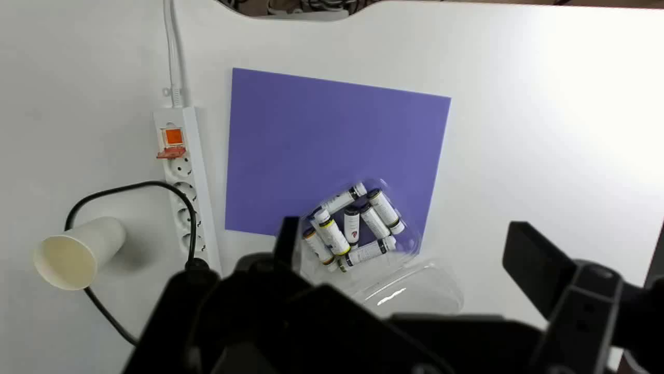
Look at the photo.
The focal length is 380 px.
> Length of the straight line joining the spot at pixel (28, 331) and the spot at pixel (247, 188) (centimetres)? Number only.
50.0
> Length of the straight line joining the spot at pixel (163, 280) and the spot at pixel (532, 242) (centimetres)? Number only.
65.4
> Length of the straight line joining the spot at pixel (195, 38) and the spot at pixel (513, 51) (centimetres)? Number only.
45.2
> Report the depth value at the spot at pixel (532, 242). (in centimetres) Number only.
13.8
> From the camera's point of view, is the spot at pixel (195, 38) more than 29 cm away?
Yes
